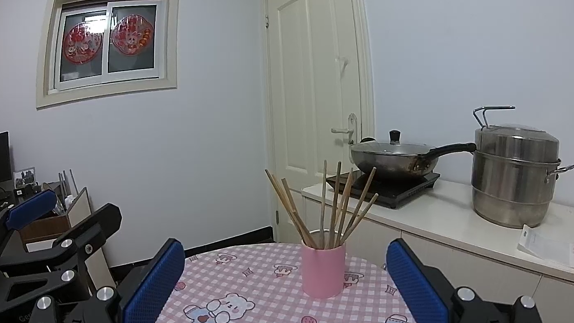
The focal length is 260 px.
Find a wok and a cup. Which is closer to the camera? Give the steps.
Wok: pixel (394, 159), depth ~ 69.0 cm
Cup: pixel (323, 267), depth ~ 40.6 cm
Compare the depths: 40.6 < 69.0
Closer to the camera: cup
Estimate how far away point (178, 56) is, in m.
1.52
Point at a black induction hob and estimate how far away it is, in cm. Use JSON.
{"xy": [396, 193], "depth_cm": 66.0}
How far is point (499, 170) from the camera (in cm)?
44.9
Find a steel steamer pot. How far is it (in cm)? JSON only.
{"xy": [499, 158], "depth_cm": 44.8}
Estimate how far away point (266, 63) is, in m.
1.82
